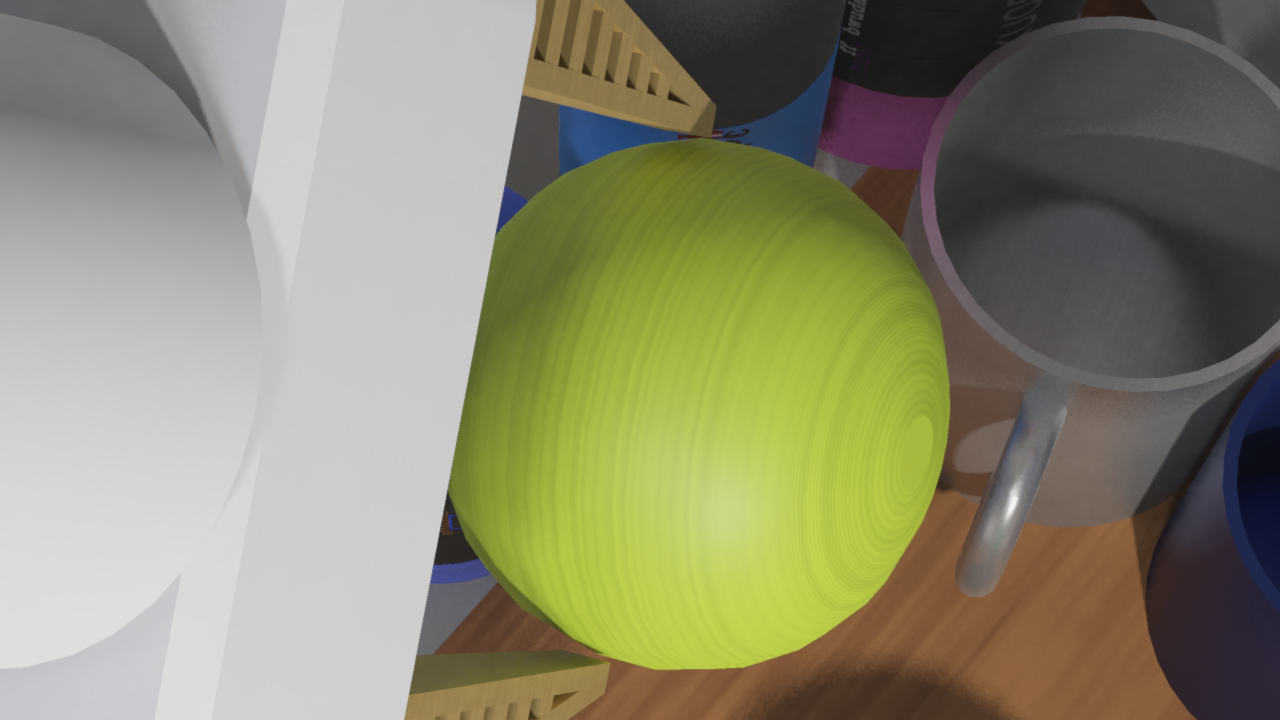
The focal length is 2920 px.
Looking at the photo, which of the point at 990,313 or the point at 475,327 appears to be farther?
the point at 990,313

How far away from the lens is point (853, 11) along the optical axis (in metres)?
0.668

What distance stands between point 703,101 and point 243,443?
14.9 cm

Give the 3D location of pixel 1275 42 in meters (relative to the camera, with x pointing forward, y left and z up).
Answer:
(0.735, -0.160, 0.080)

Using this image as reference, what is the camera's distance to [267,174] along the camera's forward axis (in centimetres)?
29.1

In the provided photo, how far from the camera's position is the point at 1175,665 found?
2.222 ft

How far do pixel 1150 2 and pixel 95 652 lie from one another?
482 millimetres

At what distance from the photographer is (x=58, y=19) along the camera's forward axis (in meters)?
0.303

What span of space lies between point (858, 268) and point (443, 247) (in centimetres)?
10.6

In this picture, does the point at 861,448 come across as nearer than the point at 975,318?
Yes

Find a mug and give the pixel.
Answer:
(1096, 269)

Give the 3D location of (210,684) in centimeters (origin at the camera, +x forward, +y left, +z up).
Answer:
(29.4, 4.3, -3.3)

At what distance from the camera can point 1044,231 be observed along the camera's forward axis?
72.5 centimetres

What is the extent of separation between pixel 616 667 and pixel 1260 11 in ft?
0.773

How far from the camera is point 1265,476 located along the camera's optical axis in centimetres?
70.3

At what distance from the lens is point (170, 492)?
0.278 meters

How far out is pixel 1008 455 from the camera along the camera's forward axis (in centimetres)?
62.4

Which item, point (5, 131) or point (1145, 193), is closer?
point (5, 131)
